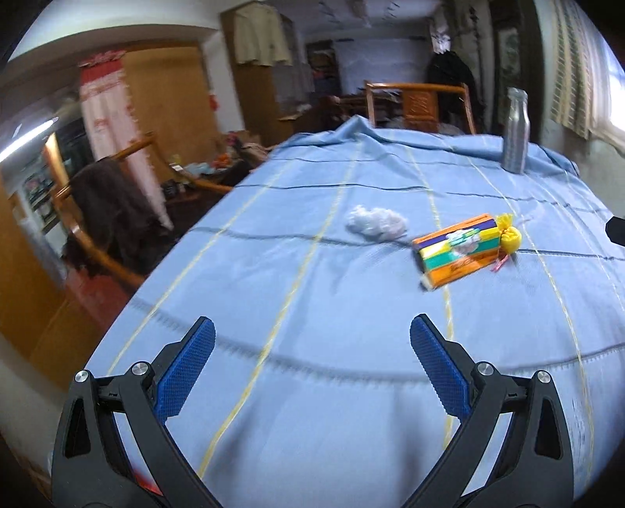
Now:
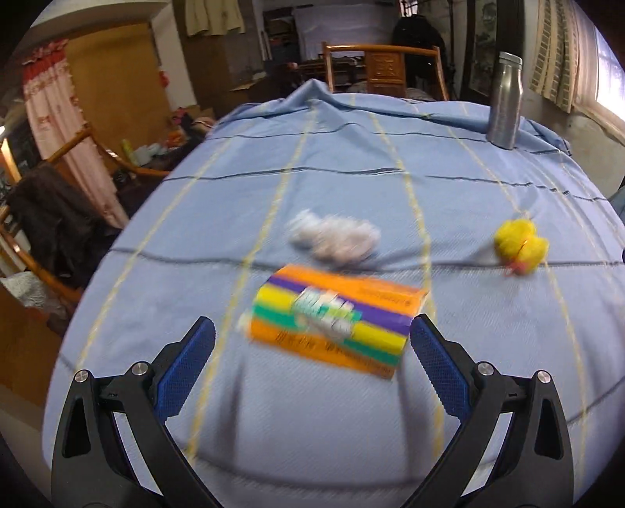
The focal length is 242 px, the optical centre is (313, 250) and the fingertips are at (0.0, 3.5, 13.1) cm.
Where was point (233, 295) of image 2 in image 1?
[306, 256]
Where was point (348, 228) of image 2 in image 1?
[388, 212]
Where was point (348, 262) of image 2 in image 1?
[387, 236]
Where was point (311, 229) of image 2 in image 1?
[363, 215]
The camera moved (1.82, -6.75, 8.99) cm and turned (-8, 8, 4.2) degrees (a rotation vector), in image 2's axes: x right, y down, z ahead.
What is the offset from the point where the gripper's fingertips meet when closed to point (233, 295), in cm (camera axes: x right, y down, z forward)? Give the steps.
Same point in image 1: (306, 256)
Lens distortion: small
Without the rotation = (306, 256) rotated by (8, -8, -4.2) degrees = (271, 224)
Parallax in y = 224 - 295 = -71 px
Pixels from centre = 224 - 250 = -26 px
Depth = (focal length * move down - pixels from centre * move ahead) / parallax = (242 * (-6.75) - (-26) * 8.99) / (-71) = (-1633.5 - (-233.74)) / (-71) = -1399.76 / (-71) = 19.7 cm
Right of the camera ≈ -6.8 cm
Down from the camera ≈ 3.9 cm
From the fingertips = (right, down, depth) - fingertips = (-6.8, 3.9, 19.7) - (0.0, 3.5, 13.1) = (-6.8, 0.4, 6.6) cm
Between the fingers? no
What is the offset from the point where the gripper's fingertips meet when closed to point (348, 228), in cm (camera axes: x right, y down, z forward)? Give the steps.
Same point in image 1: (388, 212)
Lens distortion: small
Without the rotation = (388, 212) rotated by (8, -8, -4.2) degrees = (350, 174)
Parallax in y = 174 - 228 = -54 px
Pixels from centre = 174 - 250 = -76 px
Depth = (focal length * move down - pixels from centre * move ahead) / parallax = (242 * (-6.75) - (-76) * 8.99) / (-54) = (-1633.5 - (-683.24)) / (-54) = -950.26 / (-54) = 17.6 cm
Right of the camera = (x - centre x) * depth / focal length = (348 - 313) * 17.6 / 242 = 2.5 cm
Down from the camera = (y - centre y) * depth / focal length = (228 - 250) * 17.6 / 242 = -1.6 cm
From the fingertips = (right, down, depth) - fingertips = (2.5, -1.6, 17.6) - (0.0, 3.5, 13.1) = (2.5, -5.1, 4.5) cm
Between the fingers? no
